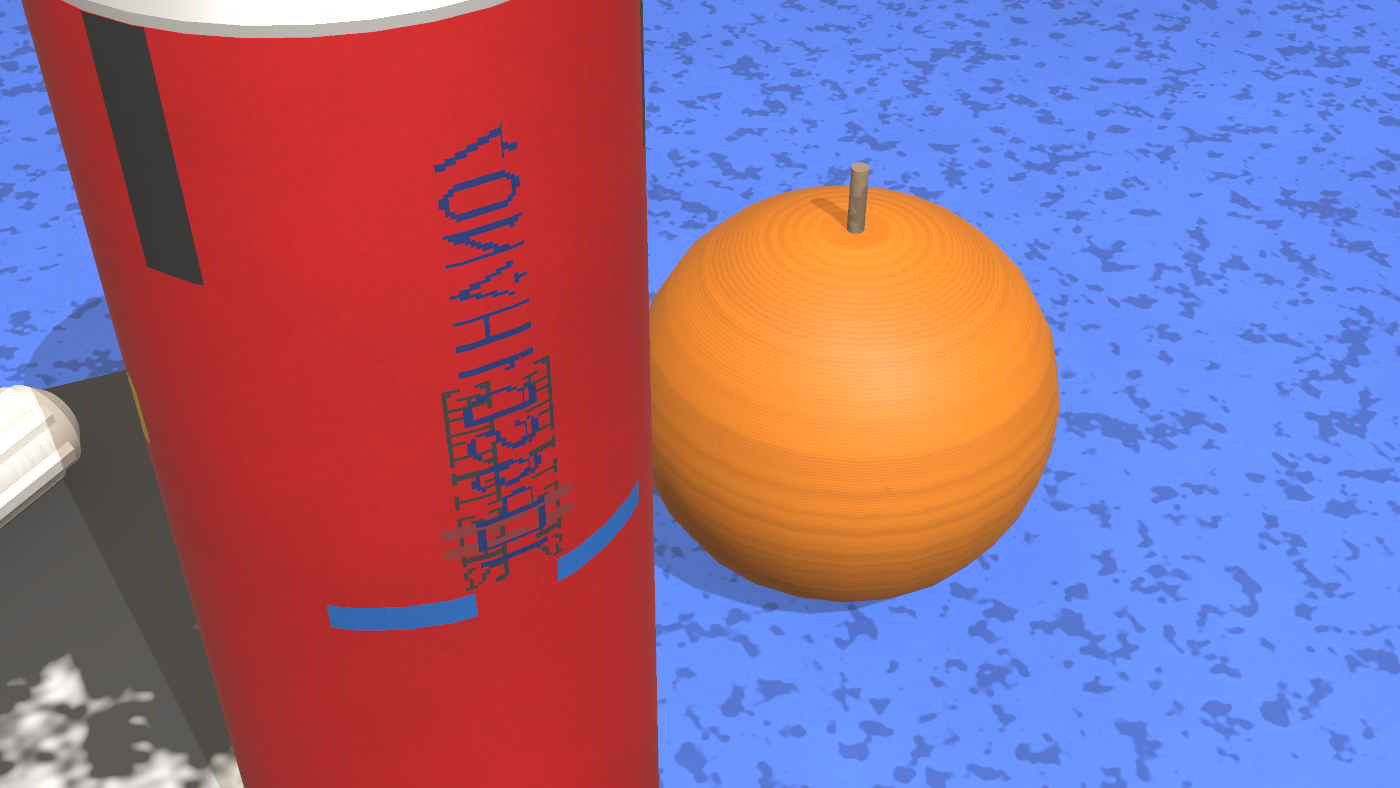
**Question:** Say which is more distant from the camera: the point at 562,340 or the point at 982,496. Use a full sentence.
**Answer:** As for the point at 562,340 and the point at 982,496, the farther away is the point at 982,496.

**Question:** Would you say the point at 142,181 is behind the point at 730,691, depth-wise, from the camera's view? (yes/no)
**Answer:** no

**Question:** For this image, determine the depth of the point at 923,663. Report lengths in meters. Use a full sentence.
**Answer:** Seen from the camera, the point at 923,663 lies at a depth of 0.245 m.

**Question:** How far away does the point at 470,717 sit from the point where this was shot (meters)? Use a full sentence.
**Answer:** Relative to the camera, the point at 470,717 sits at a depth of 0.168 m.

